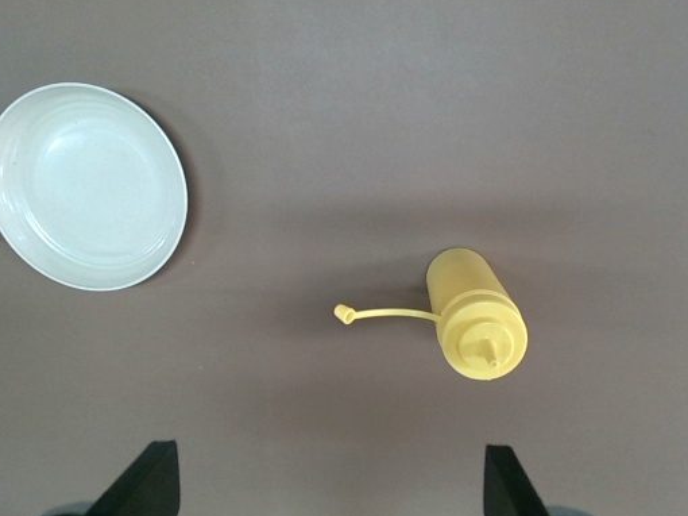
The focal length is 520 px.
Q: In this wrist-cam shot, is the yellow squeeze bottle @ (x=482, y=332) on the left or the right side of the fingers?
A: right
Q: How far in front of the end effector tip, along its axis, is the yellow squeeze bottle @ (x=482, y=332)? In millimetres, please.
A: 172 mm
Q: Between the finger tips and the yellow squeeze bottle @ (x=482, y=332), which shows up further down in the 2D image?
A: the finger tips
